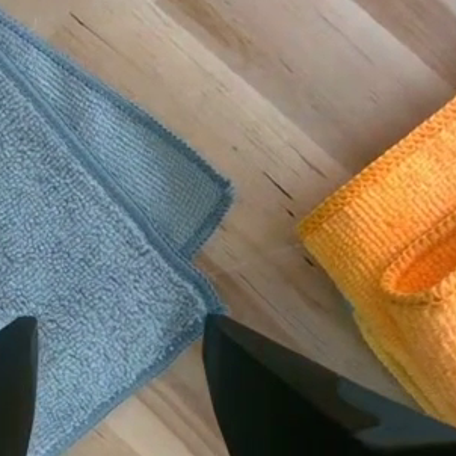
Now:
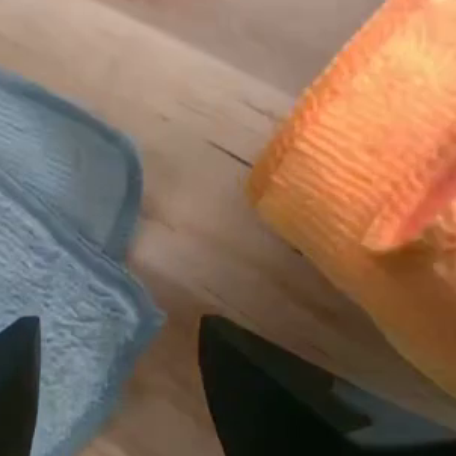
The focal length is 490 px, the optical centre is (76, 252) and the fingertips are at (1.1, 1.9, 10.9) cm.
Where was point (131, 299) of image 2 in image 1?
[200, 292]
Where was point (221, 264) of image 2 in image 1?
[252, 261]
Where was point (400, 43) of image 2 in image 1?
[419, 158]
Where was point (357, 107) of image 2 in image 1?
[386, 194]
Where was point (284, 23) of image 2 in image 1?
[333, 98]
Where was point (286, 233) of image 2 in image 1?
[322, 260]
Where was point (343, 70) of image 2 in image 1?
[382, 167]
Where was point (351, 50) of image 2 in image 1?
[389, 155]
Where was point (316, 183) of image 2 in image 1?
[351, 236]
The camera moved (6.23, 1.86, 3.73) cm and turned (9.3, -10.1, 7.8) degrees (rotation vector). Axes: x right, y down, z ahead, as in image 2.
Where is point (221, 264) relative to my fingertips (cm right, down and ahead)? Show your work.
Same point in image 1: (252, 261)
Lens distortion: small
Corrected for the turn = (252, 261) rotated by (-9.3, 10.1, -7.8) degrees = (366, 313)
Disparity in x = 366 - 221 = 145 px
Pixels from centre = 366 - 76 = 290 px
Depth = (focal length · move right - pixels from centre · move ahead) / disparity = (490 · 6.23 - 290 · 3.73) / 145 = (3052.7 - 1081.7) / 145 = 1971 / 145 = 13.6 cm
Right of the camera = (x - centre x) · depth / focal length = (221 - 76) · 13.6 / 490 = 4.0 cm
Down from the camera = (y - centre y) · depth / focal length = (264 - 252) · 13.6 / 490 = 0.3 cm
From the fingertips = (right, down, depth) - fingertips = (4.0, 0.3, 13.6) - (1.1, 1.9, 10.9) = (2.9, -1.6, 2.7) cm
Would closing now pinch that exact spot? no
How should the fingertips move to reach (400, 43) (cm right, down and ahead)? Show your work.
Same point in image 1: (419, 158)
Lens distortion: small
Corrected for the turn = (419, 158) rotated by (-9.3, 10.1, -7.8) degrees = (541, 173)
Disparity in x = 541 - 400 = 141 px
Pixels from centre = 541 - 76 = 465 px
Depth = (focal length · move right - pixels from centre · move ahead) / disparity = (490 · 6.23 - 465 · 3.73) / 141 = (3052.7 - 1734.45) / 141 = 1318.25 / 141 = 9.3 cm
Right of the camera ≈ 6.3 cm
Down from the camera ≈ -4.1 cm
From the fingertips = (right, down, depth) - fingertips = (6.3, -4.1, 9.3) - (1.1, 1.9, 10.9) = (5.2, -6.0, -1.6) cm
Would closing now pinch that exact spot? no
